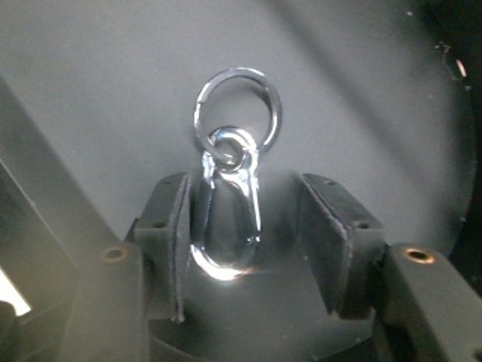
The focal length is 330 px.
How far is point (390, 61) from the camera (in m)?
0.114
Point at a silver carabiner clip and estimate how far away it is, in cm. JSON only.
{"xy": [231, 168], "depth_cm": 11.4}
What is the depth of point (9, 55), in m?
0.113
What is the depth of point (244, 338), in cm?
11.5
